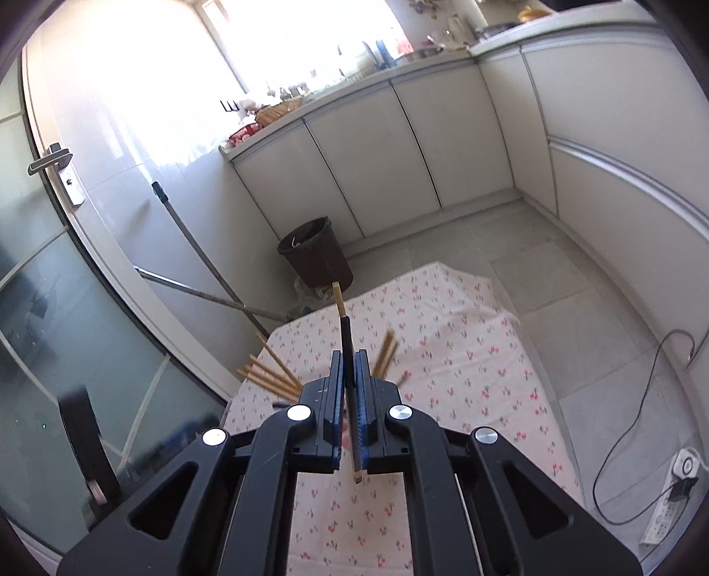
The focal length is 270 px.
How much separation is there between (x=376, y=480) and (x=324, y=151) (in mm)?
1162

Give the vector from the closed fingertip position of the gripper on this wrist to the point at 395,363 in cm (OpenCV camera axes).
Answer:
(7.8, 8.7, 33.4)

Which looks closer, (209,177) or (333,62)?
(209,177)

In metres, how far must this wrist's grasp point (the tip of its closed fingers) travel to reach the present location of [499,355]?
0.350

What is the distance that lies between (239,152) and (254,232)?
39.5cm

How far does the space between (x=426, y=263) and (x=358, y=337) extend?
2.169 feet

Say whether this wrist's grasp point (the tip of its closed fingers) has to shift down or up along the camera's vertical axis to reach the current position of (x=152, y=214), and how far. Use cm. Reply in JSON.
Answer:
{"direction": "up", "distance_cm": 27.3}

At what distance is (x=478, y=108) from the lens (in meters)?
0.879

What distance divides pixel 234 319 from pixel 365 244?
75.0 centimetres

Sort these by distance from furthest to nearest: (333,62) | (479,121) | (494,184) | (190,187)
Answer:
(333,62), (494,184), (479,121), (190,187)

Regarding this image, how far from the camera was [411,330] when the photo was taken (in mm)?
500

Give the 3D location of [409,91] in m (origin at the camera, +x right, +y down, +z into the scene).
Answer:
(0.246, -0.827, 0.879)

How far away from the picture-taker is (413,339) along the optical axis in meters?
0.481

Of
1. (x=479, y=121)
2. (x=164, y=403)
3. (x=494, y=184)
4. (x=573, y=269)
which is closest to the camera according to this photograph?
(x=164, y=403)

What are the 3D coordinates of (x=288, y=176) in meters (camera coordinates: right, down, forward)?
(-0.280, -0.530, 1.146)

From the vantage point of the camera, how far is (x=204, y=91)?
38.77 inches

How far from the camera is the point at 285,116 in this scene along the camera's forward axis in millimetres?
967

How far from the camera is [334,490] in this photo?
32.6cm

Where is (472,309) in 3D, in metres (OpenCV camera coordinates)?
(0.226, 0.031, 0.470)

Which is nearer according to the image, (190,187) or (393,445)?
(393,445)

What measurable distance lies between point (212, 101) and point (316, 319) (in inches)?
51.20

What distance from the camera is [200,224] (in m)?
0.845

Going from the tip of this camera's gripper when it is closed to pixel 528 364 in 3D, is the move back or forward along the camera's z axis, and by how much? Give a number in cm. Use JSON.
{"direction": "forward", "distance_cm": 21.2}

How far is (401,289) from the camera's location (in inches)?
23.85

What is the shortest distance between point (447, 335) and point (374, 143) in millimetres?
918

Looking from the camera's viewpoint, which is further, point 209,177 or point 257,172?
point 257,172

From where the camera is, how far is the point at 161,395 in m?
0.446
